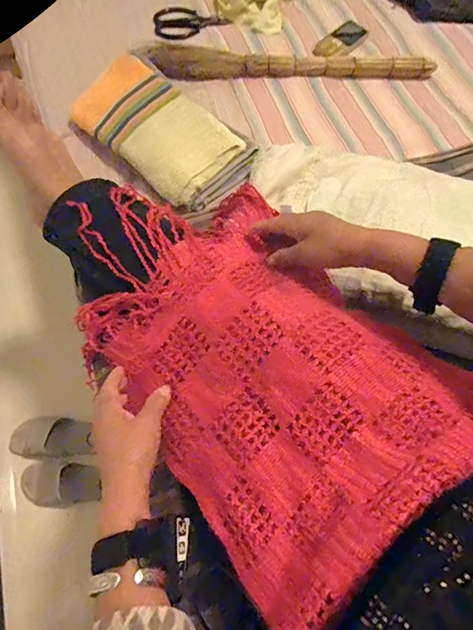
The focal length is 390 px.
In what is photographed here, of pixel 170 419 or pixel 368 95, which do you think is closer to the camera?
pixel 170 419

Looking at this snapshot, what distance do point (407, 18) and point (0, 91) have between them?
2.667 feet

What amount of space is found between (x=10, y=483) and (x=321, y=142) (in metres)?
1.05

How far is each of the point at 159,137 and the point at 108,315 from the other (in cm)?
35.9

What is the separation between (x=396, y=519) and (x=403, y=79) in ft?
2.60

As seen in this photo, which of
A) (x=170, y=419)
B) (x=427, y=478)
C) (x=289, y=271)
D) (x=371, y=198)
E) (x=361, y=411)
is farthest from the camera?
(x=371, y=198)

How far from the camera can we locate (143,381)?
457mm

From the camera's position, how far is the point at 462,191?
0.54 meters

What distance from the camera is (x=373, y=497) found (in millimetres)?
328

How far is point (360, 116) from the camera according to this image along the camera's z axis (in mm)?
732

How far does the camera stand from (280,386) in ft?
1.29

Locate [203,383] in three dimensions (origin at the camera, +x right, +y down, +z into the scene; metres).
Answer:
(-0.036, 0.074, 0.419)

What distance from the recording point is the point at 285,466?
14.96 inches

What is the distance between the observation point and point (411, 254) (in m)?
0.38

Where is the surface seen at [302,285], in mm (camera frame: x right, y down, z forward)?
(76, -34, 449)

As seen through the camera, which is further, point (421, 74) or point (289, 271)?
point (421, 74)

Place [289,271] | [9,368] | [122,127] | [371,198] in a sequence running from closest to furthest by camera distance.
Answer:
1. [289,271]
2. [371,198]
3. [122,127]
4. [9,368]

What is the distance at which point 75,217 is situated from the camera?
52.5 cm

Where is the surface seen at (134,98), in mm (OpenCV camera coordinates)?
(-186, -392, 702)

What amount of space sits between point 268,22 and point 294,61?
0.14 m

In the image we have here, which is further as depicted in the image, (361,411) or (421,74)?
(421,74)

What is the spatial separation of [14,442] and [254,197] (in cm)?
84.0

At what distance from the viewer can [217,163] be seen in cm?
65.5
